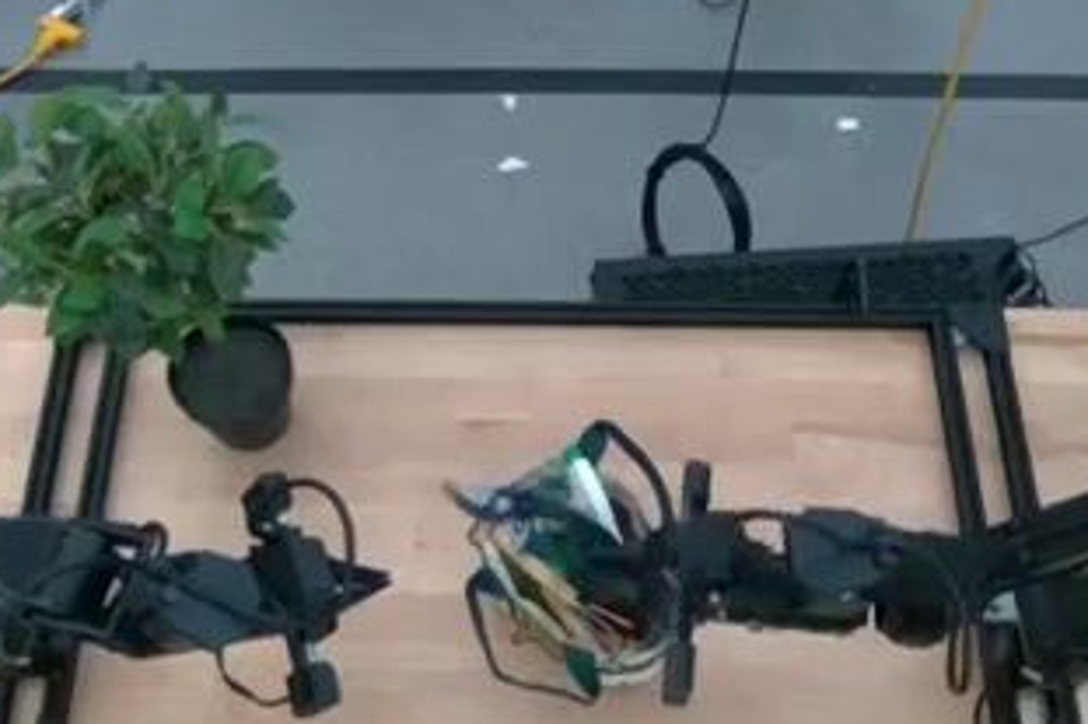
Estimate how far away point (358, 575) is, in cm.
87.0
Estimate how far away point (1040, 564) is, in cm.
73.5
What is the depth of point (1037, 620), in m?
0.91
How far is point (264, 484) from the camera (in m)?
0.84
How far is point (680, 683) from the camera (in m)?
0.76
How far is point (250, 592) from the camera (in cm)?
79.3
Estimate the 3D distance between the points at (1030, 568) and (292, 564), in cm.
49.7
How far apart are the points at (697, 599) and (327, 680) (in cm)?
27.3
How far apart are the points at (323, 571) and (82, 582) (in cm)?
15.9
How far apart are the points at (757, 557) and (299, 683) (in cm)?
34.3
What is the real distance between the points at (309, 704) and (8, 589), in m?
0.22
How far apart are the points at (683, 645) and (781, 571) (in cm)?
9.3
